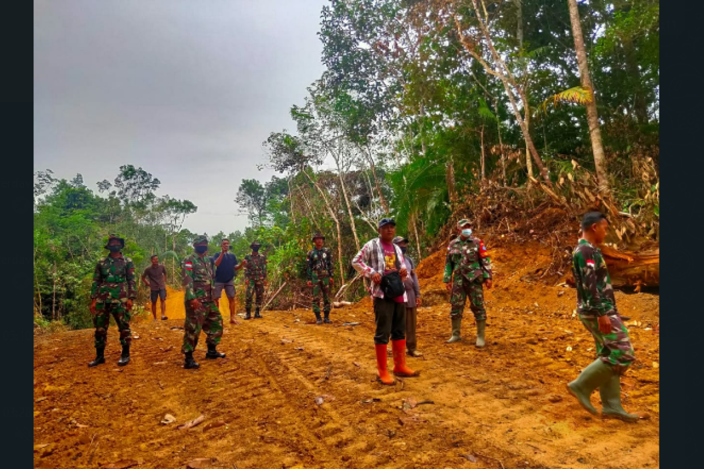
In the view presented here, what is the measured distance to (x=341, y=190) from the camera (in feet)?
74.3

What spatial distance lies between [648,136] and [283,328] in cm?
1312

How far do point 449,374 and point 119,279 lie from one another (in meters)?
5.31

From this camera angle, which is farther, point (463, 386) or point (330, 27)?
point (330, 27)

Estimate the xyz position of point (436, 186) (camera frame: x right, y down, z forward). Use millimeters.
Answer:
(2904, -1638, 13797)

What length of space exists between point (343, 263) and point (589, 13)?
1469cm

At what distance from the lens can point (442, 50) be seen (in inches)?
585

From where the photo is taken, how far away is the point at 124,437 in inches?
154

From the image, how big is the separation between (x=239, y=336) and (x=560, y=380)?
6162 mm

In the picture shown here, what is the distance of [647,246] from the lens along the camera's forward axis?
8.26 m

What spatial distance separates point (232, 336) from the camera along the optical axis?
28.1ft

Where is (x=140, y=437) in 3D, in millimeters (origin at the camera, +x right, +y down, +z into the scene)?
(-2039, 1960, 3883)

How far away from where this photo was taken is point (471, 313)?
9.11 meters

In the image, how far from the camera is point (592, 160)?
1361 centimetres

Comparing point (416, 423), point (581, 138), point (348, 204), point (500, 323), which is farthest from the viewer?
point (348, 204)

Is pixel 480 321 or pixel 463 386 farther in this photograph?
pixel 480 321

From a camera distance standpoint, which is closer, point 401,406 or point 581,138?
point 401,406

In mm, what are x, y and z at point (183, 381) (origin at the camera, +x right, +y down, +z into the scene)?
(-2315, 2017, 5527)

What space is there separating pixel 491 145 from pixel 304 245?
31.4ft

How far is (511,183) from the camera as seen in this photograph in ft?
44.1

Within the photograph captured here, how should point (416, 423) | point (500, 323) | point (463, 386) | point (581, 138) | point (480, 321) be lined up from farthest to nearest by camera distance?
1. point (581, 138)
2. point (500, 323)
3. point (480, 321)
4. point (463, 386)
5. point (416, 423)

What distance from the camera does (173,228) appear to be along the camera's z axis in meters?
39.6

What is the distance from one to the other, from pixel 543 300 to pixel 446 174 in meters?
5.58
